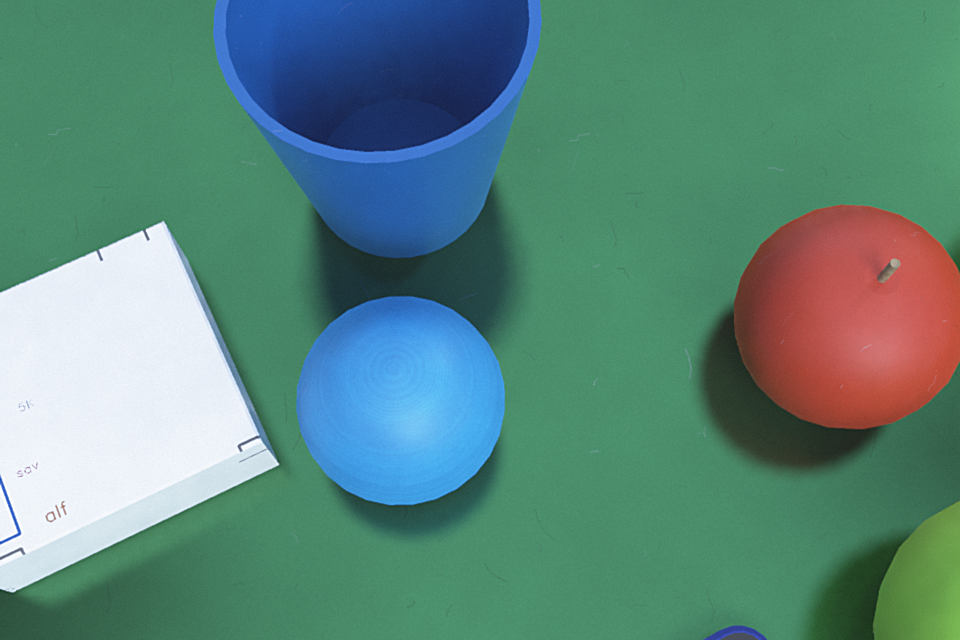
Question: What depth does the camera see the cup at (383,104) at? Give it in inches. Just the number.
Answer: 14.7

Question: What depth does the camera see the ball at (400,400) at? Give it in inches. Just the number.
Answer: 11.2

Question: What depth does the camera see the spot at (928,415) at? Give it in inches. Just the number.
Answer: 13.4

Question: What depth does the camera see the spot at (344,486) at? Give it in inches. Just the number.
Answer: 11.9

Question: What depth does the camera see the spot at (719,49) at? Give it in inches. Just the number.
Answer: 15.1

